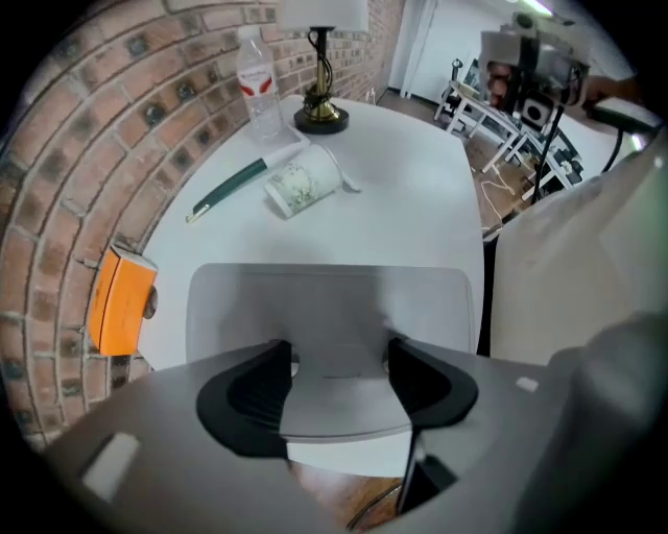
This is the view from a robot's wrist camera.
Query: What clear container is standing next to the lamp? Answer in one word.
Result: Bottle
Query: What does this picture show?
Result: A wide-angle view from a gripper shows a white surface by a brick wall with several items on it, and more furniture and equipment in the background.
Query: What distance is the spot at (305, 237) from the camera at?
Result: 0.182 meters
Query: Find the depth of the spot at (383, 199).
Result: 0.201 meters
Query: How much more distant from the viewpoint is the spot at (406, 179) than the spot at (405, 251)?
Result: 0.037 meters
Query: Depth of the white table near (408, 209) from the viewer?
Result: 0.197 meters
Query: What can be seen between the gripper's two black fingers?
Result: A flat grey piece
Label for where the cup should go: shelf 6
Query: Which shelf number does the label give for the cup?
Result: The label says the cup goes on shelf 6.
